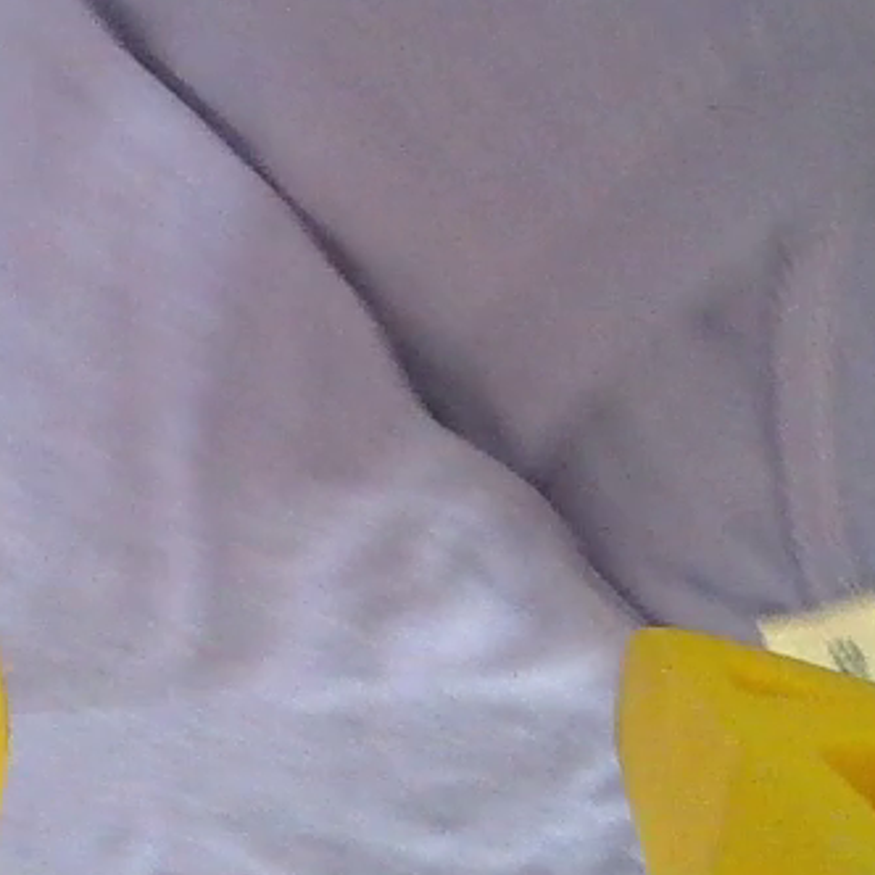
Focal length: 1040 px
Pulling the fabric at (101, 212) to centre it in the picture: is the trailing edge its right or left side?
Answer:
left
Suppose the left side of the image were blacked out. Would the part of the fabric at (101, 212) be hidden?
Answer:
yes
